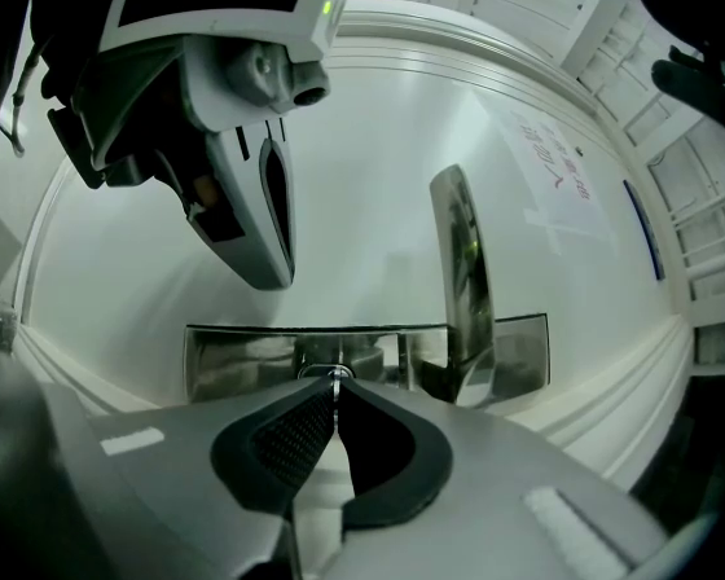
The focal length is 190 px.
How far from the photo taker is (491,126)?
0.686 ft

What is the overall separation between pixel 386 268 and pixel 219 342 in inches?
5.75

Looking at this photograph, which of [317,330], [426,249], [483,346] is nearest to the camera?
[483,346]

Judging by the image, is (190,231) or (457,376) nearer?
(457,376)

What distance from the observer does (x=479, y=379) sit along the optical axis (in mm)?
79

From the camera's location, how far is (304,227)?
0.513ft

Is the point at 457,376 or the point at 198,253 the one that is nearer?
the point at 457,376

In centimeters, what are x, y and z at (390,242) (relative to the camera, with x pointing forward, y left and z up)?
(15.8, -2.3, 3.9)

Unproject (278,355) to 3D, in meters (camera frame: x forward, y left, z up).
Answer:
(0.131, 0.060, -0.048)

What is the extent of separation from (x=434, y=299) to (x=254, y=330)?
0.464 ft

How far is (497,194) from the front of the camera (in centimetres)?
17.9

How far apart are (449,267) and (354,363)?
0.293ft

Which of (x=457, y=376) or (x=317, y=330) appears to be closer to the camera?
(x=457, y=376)

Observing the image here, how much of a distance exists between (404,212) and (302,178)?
103 mm

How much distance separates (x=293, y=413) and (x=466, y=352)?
76 mm

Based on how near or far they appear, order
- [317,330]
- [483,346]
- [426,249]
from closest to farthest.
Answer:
[483,346]
[317,330]
[426,249]

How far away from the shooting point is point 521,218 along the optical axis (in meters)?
0.18

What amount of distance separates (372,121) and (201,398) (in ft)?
1.10

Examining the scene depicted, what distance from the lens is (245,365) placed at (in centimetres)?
12.7

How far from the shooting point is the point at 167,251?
141 mm

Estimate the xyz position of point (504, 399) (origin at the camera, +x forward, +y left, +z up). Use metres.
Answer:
(0.135, -0.120, -0.092)

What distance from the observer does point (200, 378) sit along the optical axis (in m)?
0.12

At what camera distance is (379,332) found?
0.14 metres
